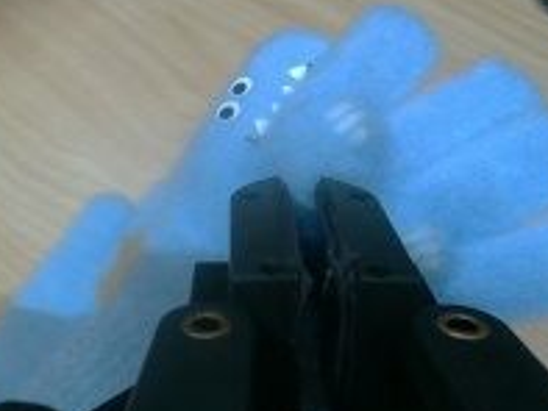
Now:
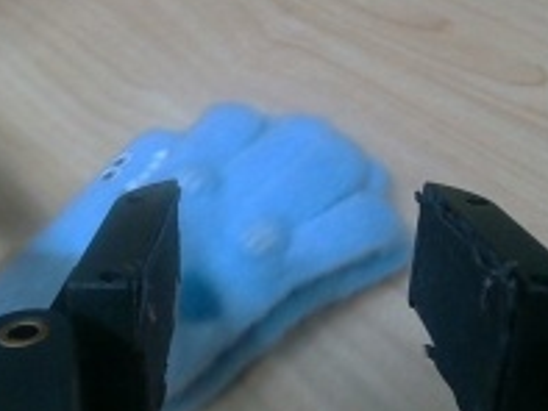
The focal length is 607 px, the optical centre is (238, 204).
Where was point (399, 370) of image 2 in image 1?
hidden
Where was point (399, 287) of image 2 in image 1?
hidden
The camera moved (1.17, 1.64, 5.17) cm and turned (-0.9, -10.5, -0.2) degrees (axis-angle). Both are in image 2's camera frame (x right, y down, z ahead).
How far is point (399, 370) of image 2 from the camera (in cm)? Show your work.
In image 1: hidden, so can't triangulate
Depth ≈ 16.5 cm
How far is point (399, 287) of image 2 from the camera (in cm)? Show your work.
In image 1: hidden, so can't triangulate
Depth ≈ 17.7 cm
